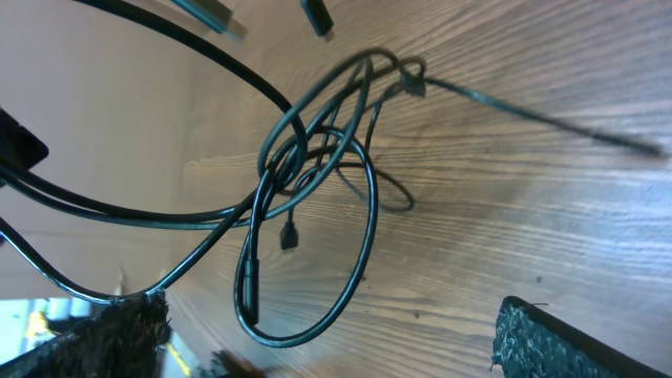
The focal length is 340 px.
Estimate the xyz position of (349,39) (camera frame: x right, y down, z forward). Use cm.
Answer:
(2.2, -20.2, 46.4)

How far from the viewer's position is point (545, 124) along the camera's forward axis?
262 millimetres

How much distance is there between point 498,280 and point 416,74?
22.3 centimetres

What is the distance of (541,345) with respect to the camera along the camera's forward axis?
0.250ft

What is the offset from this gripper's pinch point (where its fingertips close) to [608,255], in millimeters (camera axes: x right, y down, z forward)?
(181, 10, 126)

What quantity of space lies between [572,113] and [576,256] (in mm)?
103

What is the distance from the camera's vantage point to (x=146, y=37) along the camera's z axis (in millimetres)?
907

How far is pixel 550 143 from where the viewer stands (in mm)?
257

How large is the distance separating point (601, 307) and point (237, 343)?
1.728ft

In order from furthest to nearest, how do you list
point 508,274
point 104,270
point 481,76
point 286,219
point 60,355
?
point 104,270 > point 286,219 > point 481,76 > point 508,274 > point 60,355

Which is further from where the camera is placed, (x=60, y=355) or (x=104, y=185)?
(x=104, y=185)

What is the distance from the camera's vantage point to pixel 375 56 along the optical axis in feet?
1.373

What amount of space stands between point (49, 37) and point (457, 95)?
0.936 metres

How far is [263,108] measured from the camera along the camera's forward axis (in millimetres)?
631

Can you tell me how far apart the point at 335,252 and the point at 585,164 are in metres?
0.273

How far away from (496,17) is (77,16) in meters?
0.951

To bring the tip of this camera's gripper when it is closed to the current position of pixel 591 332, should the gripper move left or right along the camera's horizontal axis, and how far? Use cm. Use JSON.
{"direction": "right", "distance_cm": 17.0}

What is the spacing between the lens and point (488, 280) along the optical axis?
277 mm

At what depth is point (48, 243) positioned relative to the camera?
2.593ft

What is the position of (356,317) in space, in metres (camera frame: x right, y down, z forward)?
(0.026, 0.146, 0.380)

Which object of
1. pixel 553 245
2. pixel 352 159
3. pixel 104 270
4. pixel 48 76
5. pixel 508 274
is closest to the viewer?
pixel 553 245

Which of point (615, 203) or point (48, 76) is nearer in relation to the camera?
point (615, 203)

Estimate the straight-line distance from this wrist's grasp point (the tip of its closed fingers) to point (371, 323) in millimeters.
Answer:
293

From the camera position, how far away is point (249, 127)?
0.663 meters

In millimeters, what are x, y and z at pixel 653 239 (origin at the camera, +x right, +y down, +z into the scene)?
(196, 32, 206)

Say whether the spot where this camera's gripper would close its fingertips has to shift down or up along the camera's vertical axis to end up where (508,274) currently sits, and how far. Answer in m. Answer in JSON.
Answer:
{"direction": "down", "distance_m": 0.034}
